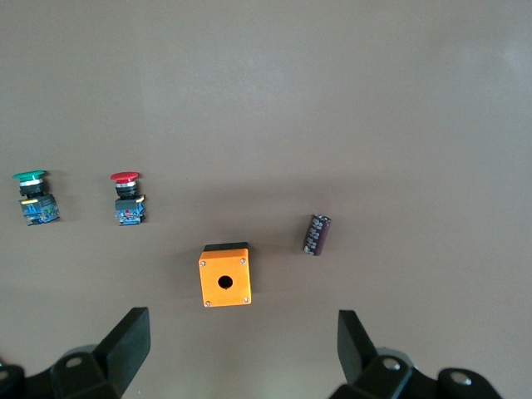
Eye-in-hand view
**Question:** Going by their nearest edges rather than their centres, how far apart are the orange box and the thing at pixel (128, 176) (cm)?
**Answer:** 14.7 cm

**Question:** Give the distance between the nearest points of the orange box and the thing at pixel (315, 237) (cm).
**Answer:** 8.9 cm

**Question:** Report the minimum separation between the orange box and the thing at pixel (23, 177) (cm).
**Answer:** 26.4 cm

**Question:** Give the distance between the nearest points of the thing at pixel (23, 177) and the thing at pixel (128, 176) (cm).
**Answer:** 10.4 cm

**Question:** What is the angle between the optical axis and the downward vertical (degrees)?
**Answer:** 13°

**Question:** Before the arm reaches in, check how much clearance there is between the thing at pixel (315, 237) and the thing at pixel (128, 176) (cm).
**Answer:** 27.4 cm

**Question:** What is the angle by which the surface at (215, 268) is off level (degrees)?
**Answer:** 1°

